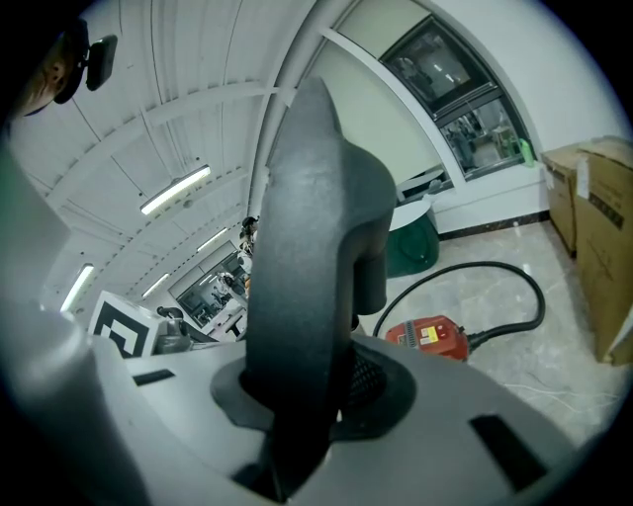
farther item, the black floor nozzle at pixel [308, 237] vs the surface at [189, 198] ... the surface at [189, 198]
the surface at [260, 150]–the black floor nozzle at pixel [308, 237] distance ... 10.7 feet
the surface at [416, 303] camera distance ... 3.1 feet
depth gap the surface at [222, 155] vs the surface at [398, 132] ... 3.1 feet
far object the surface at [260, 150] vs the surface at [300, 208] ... the surface at [260, 150]
